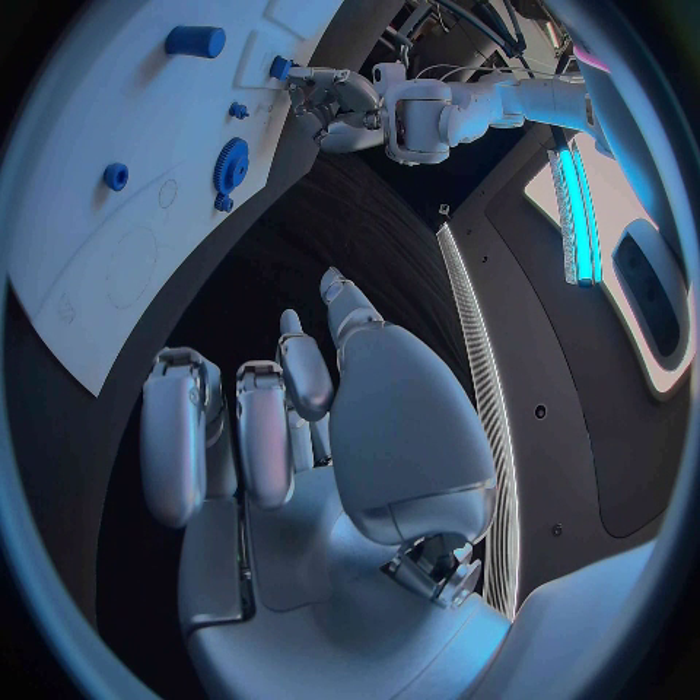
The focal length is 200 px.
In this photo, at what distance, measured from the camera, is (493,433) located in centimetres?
106.6

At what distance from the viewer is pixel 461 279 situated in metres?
1.988

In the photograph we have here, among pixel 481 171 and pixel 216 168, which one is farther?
pixel 481 171

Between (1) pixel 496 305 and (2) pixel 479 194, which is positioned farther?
(2) pixel 479 194

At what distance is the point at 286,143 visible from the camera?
1.042 feet

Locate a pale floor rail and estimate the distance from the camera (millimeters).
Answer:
[483,379], 1312 millimeters

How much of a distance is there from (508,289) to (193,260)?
213.1 centimetres

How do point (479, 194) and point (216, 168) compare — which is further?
point (479, 194)

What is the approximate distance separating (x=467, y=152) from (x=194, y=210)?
3.453 meters

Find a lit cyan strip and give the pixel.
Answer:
(575,206)

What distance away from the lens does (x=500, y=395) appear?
3.825 feet

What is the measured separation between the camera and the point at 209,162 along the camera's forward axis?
147 millimetres

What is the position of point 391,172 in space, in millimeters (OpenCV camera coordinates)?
(702, -2117, 2440)

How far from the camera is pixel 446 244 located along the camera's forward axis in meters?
2.466

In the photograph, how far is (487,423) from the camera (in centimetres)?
112.7

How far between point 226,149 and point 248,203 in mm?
179

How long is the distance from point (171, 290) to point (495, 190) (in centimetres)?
329.1

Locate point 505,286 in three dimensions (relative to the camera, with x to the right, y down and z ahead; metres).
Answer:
(1.513, -0.477, 1.451)

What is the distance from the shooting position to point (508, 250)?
59.42 inches
